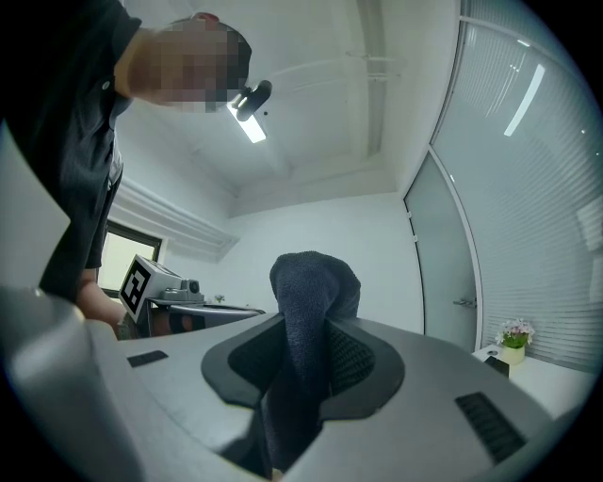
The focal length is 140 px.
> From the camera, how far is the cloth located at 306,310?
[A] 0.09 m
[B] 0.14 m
A
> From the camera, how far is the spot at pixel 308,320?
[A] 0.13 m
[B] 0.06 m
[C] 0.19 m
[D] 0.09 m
D
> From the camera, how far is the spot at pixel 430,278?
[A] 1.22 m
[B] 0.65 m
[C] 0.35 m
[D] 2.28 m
A
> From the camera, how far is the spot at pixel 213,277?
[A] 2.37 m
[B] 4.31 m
A
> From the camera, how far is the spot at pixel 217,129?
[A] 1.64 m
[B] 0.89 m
A
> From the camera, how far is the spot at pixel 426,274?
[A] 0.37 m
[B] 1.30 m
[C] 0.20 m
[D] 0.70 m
B
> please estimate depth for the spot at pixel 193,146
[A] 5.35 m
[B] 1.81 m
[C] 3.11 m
B
